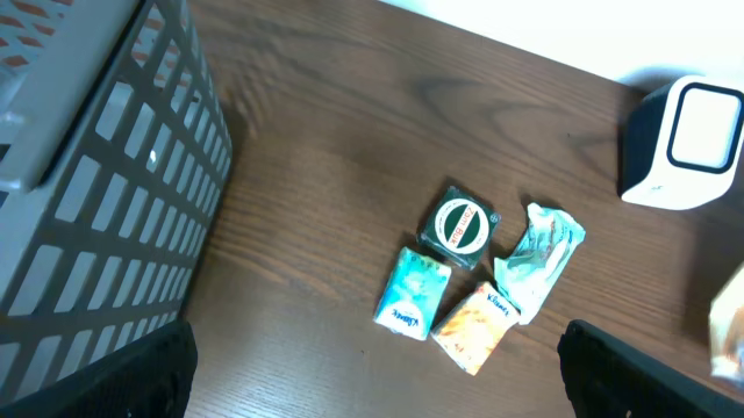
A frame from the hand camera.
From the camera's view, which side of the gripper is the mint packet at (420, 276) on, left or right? Right
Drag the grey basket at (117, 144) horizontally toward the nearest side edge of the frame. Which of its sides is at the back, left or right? Right
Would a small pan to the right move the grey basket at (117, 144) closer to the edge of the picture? Yes
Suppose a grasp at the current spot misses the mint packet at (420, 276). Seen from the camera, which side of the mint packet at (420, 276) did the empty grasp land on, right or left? Left
